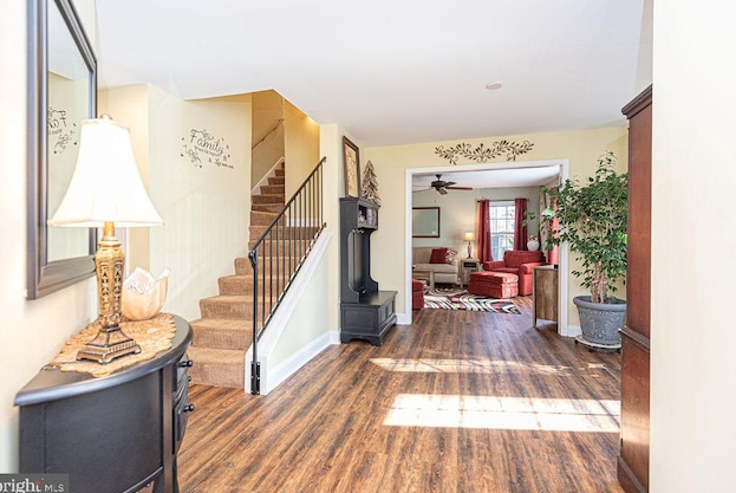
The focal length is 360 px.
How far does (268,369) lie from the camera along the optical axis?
9.16ft

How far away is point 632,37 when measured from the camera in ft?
7.58

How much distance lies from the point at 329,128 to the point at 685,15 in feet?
11.1

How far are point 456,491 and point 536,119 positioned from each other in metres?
3.69

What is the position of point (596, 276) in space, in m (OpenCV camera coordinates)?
(2.56, 0.33, 4.11)

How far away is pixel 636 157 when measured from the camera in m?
1.75

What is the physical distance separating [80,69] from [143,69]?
1.62 metres

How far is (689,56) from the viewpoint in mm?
1120

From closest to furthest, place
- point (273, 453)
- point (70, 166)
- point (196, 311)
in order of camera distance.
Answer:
point (70, 166)
point (273, 453)
point (196, 311)

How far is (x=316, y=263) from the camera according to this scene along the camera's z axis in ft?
12.3

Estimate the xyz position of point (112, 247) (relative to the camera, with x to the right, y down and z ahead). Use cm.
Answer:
(-76, 0, 107)

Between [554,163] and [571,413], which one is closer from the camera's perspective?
[571,413]

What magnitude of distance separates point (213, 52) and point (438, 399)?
292 cm

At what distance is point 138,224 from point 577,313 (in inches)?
189

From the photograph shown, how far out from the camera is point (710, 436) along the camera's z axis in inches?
39.6

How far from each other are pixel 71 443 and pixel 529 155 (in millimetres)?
4904

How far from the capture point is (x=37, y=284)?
0.94 metres

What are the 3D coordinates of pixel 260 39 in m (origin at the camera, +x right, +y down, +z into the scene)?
(-0.69, -1.32, 2.31)

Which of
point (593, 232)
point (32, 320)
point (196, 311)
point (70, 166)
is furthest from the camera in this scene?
point (593, 232)

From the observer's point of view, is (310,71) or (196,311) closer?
(310,71)

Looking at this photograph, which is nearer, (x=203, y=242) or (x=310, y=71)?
(x=310, y=71)

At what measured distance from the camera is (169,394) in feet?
3.64

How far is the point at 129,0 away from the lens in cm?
194
